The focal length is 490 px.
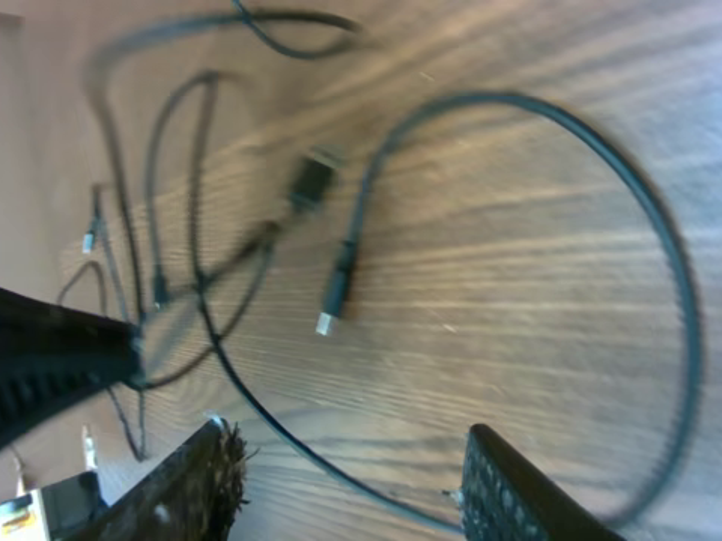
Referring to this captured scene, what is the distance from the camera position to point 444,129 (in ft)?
0.613

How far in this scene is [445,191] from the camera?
0.190 metres

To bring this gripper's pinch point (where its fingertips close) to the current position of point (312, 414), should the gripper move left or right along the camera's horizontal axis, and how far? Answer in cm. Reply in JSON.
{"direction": "left", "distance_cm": 2.8}

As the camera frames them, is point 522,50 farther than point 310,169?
No

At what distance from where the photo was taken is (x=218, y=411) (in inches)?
15.38

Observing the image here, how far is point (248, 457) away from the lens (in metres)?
0.358

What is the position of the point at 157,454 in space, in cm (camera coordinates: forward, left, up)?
(53.6, 22.5, -20.4)

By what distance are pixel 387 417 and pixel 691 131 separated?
0.556 ft

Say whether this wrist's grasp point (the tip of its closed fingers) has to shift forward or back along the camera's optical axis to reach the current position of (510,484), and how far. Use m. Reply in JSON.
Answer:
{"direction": "back", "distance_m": 0.025}

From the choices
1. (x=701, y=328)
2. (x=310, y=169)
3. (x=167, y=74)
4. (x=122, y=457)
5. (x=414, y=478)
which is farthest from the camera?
(x=122, y=457)

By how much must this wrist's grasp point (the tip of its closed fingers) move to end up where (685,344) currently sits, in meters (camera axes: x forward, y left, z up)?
(0.041, -0.091, 0.014)

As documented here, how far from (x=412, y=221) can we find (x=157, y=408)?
42.1cm

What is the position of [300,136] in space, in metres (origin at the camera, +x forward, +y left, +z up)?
(0.257, 0.032, 0.071)

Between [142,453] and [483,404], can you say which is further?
[142,453]

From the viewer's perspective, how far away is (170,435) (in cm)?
49.4

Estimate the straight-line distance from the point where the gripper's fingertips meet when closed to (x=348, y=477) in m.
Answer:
0.189

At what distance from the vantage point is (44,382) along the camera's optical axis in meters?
0.157

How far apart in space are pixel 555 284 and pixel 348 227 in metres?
0.107

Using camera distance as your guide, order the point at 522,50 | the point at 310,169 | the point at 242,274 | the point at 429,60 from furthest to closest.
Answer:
the point at 242,274 → the point at 310,169 → the point at 429,60 → the point at 522,50

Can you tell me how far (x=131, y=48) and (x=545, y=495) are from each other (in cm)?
48.3

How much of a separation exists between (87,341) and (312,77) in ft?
0.528

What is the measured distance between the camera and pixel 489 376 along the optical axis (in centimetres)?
18.7

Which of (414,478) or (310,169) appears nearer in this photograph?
(414,478)

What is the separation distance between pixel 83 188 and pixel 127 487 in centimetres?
41.3

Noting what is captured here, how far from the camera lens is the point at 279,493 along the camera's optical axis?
1.086 feet

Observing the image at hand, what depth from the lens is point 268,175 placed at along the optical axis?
0.285 m

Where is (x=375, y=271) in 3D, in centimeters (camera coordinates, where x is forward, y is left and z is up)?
(22.8, -0.7, 0.0)
